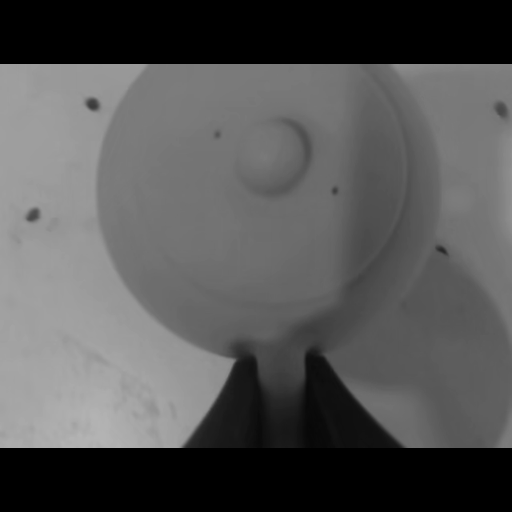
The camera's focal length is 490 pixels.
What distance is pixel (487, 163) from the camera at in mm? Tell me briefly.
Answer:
228 mm, roughly.
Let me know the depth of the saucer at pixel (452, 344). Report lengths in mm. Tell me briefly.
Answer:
Maybe 214 mm.
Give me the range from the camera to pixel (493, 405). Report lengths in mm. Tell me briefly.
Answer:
213 mm from the camera.
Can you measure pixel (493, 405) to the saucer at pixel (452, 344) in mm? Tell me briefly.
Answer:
Somewhere around 31 mm.
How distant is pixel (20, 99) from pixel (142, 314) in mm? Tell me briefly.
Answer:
113 mm
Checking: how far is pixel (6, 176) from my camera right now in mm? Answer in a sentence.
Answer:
Pixel (6, 176) sits about 223 mm away.
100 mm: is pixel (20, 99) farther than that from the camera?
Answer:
Yes
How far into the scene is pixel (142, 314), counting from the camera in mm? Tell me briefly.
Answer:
Maybe 219 mm.
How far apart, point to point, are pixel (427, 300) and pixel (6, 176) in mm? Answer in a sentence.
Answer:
It comes to 197 mm.
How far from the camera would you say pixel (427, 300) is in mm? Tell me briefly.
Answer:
Around 217 mm.
